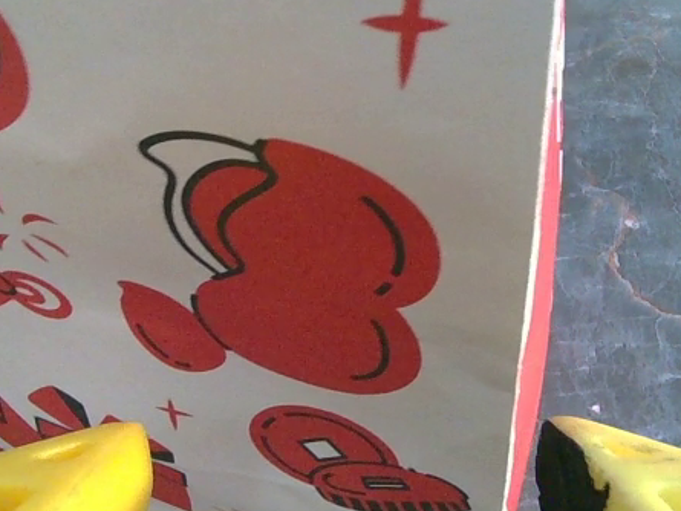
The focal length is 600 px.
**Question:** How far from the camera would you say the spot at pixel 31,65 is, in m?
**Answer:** approx. 0.070 m

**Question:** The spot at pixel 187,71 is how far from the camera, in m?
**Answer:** approx. 0.064 m

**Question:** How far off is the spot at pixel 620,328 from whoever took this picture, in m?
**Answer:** approx. 0.232 m

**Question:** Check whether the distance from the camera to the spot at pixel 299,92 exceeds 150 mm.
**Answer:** nope

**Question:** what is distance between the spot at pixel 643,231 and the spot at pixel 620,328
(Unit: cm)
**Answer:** approx. 5.5 cm

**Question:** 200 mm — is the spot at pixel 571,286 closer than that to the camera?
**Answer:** nope

